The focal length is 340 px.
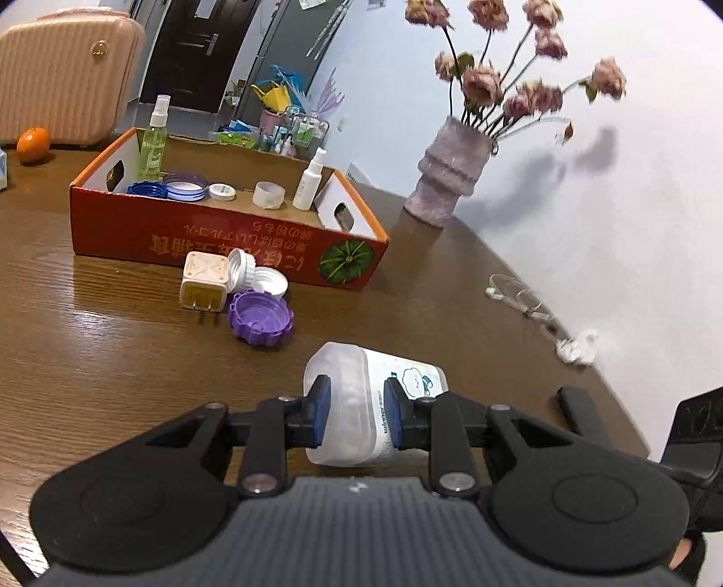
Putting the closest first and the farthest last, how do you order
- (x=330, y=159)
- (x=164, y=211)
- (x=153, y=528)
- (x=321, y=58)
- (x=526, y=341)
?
(x=153, y=528) → (x=164, y=211) → (x=526, y=341) → (x=330, y=159) → (x=321, y=58)

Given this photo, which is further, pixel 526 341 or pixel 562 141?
pixel 562 141

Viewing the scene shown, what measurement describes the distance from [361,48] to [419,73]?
0.90 meters

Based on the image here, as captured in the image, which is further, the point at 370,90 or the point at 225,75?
the point at 225,75

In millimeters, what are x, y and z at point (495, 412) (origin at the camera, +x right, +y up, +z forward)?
(41, -33, 92)

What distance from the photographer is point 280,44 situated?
86.71 inches

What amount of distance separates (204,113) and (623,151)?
469.6 cm

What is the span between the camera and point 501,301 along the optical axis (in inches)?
22.20

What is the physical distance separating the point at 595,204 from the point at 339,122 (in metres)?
1.65

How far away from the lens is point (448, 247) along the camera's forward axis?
65.7 centimetres

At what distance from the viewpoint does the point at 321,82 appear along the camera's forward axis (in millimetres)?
2267

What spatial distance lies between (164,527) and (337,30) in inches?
126.54

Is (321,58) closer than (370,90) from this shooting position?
No

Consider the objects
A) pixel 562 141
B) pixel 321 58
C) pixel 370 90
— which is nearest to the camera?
pixel 562 141

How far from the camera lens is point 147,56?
9.118 ft

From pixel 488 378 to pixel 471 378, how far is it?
0.097ft

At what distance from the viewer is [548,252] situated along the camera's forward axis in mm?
665

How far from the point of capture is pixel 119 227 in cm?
23.8

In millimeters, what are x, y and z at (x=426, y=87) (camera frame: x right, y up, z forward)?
(266, 851, 1133)

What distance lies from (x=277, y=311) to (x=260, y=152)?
0.29 m

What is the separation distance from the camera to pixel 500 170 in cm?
79.5

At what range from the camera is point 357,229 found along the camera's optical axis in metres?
0.41

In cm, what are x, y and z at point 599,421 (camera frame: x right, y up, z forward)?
(33.2, -16.6, 36.0)
